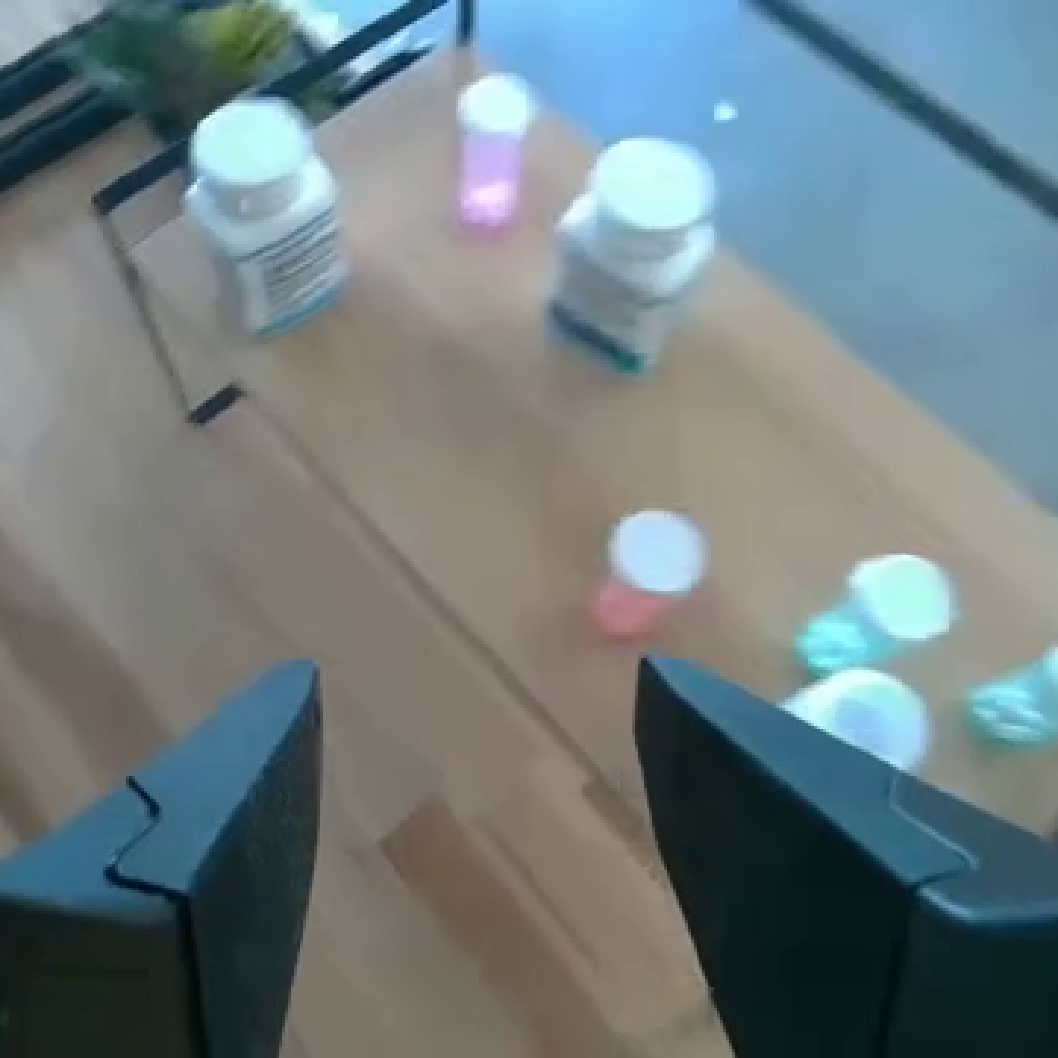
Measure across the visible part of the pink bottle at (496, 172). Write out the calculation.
Actual size ≈ 6.5 cm
Edges: (496, 74), (496, 230)
Size in pixels = 230 - 74 = 156 px
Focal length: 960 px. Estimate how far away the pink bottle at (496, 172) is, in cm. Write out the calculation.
Distance from the camera = focal length · actual size / size in pixels = 960 · 6.5 / 156 = 40.0 cm
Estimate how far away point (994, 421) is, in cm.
150.3
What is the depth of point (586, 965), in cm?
43.5
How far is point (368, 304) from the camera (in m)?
0.40
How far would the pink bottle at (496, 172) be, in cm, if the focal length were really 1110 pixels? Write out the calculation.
Distance from the camera = focal length · actual size / size in pixels = 1110 · 6.5 / 156 = 46.2 cm
